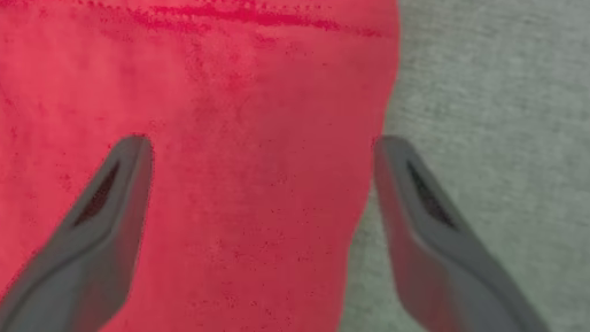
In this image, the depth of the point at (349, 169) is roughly 142 mm.
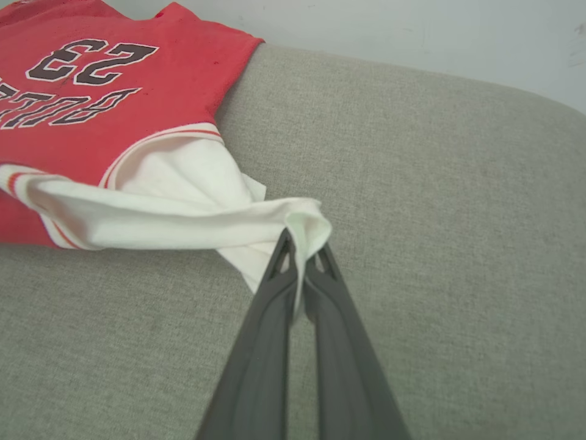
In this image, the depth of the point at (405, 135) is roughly 237 mm.
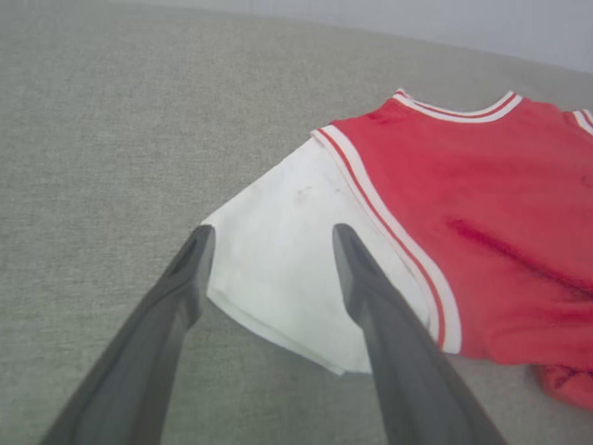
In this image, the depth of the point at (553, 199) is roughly 227 mm.
